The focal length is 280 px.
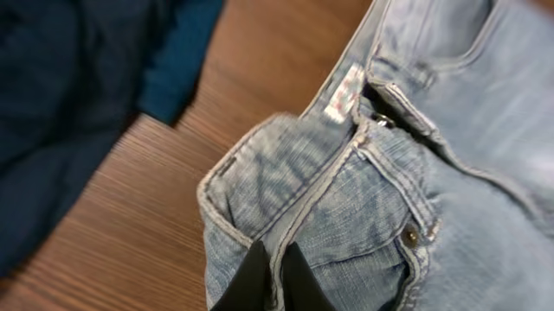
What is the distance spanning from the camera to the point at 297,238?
0.610 ft

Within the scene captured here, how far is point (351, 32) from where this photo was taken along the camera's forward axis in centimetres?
23.2

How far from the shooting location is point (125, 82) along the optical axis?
17.6cm

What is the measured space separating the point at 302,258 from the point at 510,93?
26.6 cm

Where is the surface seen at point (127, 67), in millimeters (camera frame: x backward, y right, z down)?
(-174, -93, -55)

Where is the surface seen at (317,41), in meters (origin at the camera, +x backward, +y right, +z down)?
(-0.226, 0.032, -0.093)

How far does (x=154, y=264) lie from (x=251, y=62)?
16.2 cm

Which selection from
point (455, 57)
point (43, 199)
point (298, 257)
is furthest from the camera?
point (455, 57)

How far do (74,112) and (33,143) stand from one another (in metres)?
0.034

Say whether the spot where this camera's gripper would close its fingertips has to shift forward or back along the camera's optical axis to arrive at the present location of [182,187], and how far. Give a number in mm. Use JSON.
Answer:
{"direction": "forward", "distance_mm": 105}

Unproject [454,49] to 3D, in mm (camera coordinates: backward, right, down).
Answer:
(-230, 146, -89)

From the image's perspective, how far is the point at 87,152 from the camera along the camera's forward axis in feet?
0.608

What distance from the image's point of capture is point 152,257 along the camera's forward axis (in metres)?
0.194

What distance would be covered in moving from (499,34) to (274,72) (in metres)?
0.196

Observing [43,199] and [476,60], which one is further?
[476,60]

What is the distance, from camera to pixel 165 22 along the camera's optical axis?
0.188 metres

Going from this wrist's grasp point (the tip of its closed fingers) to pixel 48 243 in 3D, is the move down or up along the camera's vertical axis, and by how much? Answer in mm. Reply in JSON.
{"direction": "down", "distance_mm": 23}

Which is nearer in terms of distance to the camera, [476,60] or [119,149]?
[119,149]

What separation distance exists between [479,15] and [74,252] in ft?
1.175

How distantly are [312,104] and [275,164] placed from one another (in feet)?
0.215

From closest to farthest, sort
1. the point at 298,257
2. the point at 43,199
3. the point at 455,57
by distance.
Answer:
1. the point at 298,257
2. the point at 43,199
3. the point at 455,57

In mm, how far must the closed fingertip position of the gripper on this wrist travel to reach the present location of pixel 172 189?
127

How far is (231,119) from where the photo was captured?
8.24 inches

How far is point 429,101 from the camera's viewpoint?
0.747 feet

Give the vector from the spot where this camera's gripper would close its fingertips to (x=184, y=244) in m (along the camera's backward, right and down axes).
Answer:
(-0.104, -0.065, 0.029)

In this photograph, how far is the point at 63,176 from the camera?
0.181 meters

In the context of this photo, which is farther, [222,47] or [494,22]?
[494,22]
